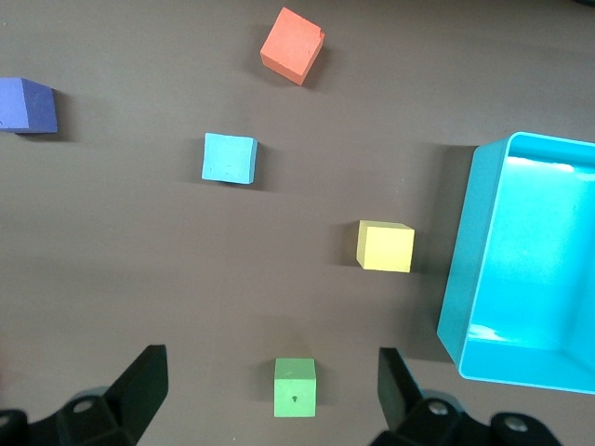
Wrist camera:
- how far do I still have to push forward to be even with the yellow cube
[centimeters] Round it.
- It's 32 cm.
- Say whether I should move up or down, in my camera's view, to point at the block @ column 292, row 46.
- Camera frame says up.
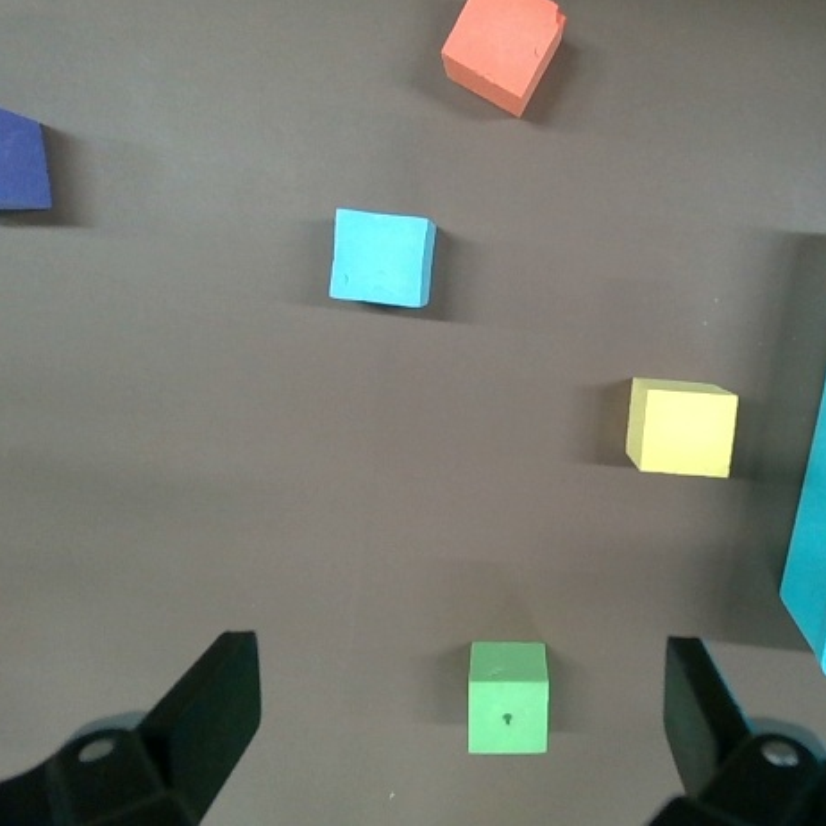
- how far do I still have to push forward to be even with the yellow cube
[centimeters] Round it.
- It's 32 cm.
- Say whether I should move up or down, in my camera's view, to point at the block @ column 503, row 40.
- Camera frame says up.
